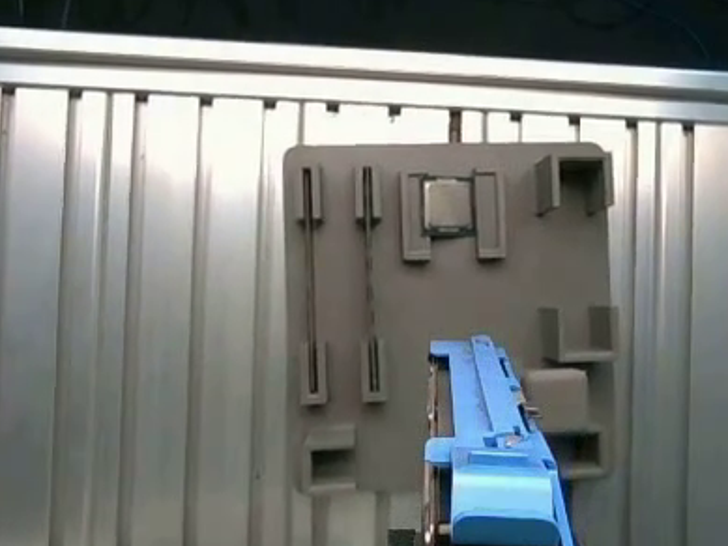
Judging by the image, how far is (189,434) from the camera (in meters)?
0.472

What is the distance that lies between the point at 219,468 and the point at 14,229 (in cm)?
19.4

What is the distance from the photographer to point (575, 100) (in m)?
0.481

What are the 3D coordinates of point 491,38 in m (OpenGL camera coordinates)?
(0.230, 0.423, -1.318)

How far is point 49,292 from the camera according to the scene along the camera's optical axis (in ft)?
1.561

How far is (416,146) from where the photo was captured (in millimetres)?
472

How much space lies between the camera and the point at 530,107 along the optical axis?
18.91 inches

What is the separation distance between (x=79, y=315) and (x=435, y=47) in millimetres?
992

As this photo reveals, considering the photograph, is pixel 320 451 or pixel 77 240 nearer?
pixel 320 451

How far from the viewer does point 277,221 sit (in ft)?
1.567

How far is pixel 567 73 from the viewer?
0.480 m

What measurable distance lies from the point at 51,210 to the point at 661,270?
1.283ft

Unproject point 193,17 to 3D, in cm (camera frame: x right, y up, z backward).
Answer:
(-29.2, 44.3, -132.3)

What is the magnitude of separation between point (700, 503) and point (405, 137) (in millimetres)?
312

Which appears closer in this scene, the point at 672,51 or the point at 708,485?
the point at 708,485

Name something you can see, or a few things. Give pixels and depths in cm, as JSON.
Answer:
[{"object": "disk", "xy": [493, 530], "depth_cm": 11.0}, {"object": "grey fixture plate", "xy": [446, 315], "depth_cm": 46.8}]

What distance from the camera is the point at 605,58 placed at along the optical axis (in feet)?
4.334

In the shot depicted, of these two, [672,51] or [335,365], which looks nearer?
[335,365]
